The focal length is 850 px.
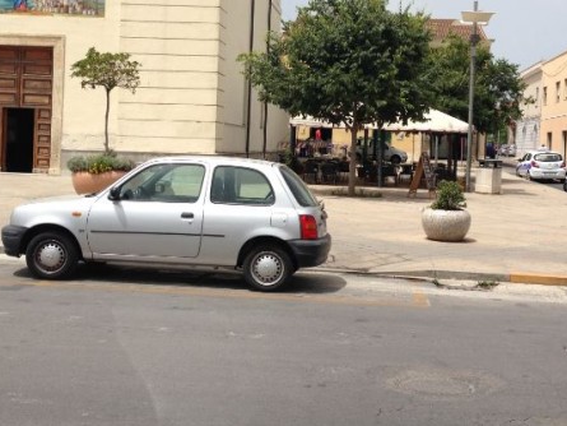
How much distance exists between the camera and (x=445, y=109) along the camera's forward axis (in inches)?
1301

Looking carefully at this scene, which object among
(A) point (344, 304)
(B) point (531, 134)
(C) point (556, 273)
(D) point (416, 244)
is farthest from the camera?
(B) point (531, 134)

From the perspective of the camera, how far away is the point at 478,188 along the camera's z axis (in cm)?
2843

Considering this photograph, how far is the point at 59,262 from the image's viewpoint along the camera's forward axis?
392 inches

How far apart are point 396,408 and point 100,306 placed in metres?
4.00

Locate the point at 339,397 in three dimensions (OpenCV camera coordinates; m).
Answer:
(0.37, 1.23, 5.68)

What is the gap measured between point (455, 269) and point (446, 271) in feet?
0.57

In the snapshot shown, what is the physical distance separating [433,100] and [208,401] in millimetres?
20088

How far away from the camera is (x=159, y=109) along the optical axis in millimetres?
26615

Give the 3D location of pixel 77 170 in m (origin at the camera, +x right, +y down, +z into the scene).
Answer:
(-4.91, -1.02, 20.63)

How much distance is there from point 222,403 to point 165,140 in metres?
21.7

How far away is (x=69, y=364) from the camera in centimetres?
631

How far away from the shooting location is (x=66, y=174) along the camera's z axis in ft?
90.0

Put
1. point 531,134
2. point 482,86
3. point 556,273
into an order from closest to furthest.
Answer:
point 556,273 < point 482,86 < point 531,134

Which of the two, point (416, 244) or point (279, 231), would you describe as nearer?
point (279, 231)

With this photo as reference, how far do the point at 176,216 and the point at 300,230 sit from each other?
55.3 inches

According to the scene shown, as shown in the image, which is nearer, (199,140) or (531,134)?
(199,140)

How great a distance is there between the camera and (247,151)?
31957mm

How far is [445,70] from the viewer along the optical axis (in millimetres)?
31967

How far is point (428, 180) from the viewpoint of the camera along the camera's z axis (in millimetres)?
26814

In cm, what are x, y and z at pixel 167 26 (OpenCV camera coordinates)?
(-356, -574, 2648)

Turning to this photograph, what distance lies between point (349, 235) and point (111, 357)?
8.92 m

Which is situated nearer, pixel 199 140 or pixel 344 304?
pixel 344 304
